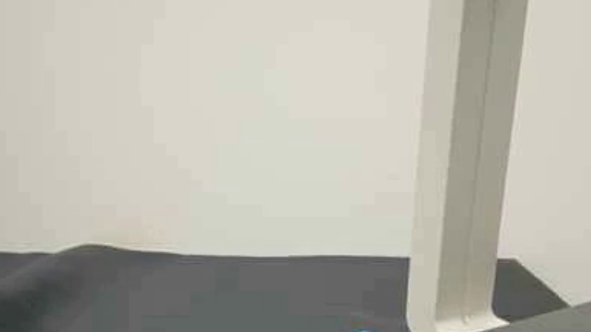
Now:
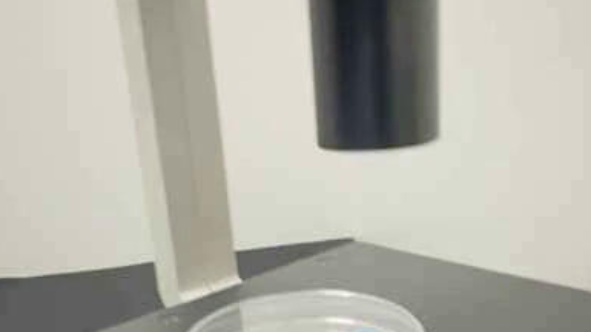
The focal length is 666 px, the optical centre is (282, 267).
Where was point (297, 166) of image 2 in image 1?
hidden
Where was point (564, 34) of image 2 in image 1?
out of view
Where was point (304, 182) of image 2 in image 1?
hidden
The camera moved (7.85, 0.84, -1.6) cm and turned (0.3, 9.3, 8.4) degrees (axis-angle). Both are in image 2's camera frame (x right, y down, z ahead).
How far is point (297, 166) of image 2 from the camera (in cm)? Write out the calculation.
Same point in image 1: hidden, so can't triangulate
Depth ≈ 93.5 cm
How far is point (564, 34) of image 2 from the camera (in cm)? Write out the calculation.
Same point in image 1: out of view, so can't triangulate
Depth ≈ 70.1 cm
